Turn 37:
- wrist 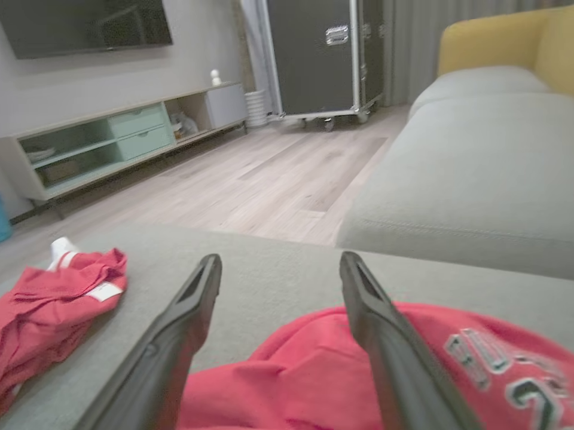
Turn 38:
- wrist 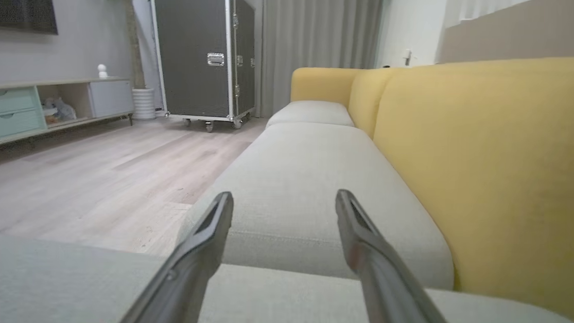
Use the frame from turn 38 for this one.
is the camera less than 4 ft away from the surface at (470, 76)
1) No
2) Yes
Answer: 2) Yes
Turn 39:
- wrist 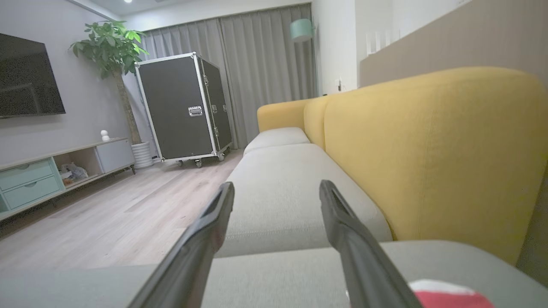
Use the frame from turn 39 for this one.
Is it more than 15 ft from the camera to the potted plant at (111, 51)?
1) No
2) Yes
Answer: 1) No
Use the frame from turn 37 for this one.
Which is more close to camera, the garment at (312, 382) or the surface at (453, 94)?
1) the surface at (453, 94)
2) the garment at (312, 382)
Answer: 2) the garment at (312, 382)
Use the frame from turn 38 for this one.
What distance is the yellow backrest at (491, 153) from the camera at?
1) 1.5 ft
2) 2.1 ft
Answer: 1) 1.5 ft
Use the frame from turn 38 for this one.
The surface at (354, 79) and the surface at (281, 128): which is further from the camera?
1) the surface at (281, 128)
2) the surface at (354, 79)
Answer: 2) the surface at (354, 79)
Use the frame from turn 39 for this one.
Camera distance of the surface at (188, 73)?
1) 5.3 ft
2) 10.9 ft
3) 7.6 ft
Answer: 3) 7.6 ft
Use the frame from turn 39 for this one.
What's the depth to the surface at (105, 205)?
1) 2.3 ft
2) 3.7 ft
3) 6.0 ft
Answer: 3) 6.0 ft
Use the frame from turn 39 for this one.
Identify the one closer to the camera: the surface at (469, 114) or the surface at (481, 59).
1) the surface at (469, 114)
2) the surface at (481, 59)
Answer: 1) the surface at (469, 114)
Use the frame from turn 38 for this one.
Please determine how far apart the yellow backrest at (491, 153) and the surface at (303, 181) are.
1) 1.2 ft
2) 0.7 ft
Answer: 1) 1.2 ft
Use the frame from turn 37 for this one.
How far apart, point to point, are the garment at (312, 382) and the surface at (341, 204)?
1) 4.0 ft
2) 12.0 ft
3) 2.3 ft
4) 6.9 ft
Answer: 1) 4.0 ft
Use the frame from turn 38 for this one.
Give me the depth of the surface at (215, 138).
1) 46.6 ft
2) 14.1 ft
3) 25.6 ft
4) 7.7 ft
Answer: 4) 7.7 ft
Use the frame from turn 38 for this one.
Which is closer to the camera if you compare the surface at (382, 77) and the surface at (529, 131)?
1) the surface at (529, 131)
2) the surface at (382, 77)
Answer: 1) the surface at (529, 131)
